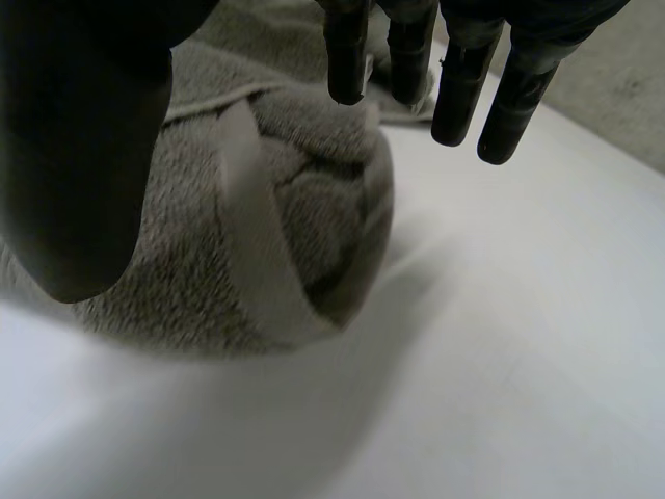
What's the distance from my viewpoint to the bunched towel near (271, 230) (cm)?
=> 13.0cm
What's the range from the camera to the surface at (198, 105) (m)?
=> 0.178m
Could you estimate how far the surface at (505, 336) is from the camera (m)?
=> 0.201m
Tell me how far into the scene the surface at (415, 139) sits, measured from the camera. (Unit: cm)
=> 33.4cm
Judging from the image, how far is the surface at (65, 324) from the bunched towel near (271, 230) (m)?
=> 0.076m
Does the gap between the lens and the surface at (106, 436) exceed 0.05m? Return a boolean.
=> True
